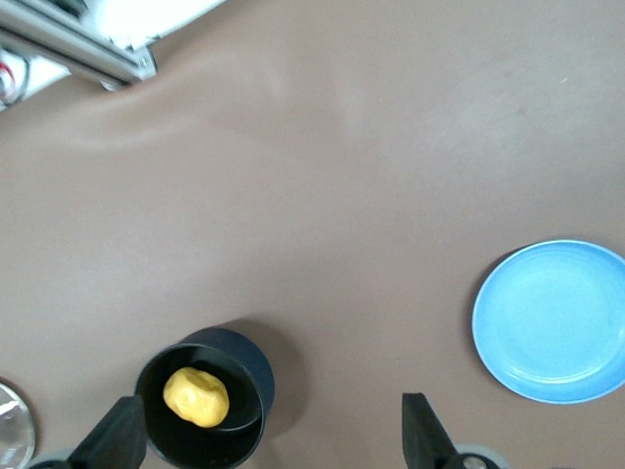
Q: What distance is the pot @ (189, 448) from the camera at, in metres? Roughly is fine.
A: It's 0.55 metres away.
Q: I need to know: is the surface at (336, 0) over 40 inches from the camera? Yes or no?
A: no
